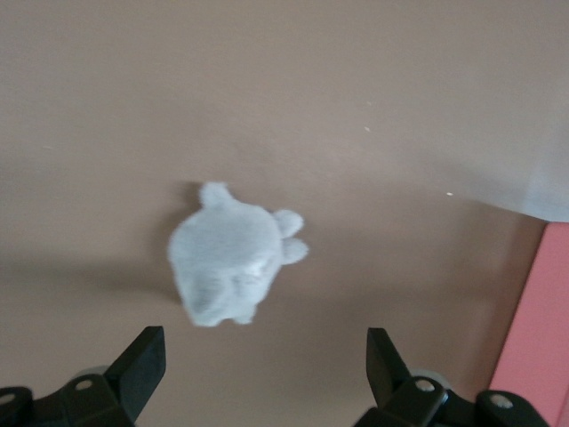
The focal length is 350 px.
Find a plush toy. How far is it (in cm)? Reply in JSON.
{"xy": [228, 251], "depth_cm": 23.1}
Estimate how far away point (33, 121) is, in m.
0.235
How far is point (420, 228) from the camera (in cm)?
38.1
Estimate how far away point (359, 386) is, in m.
0.381
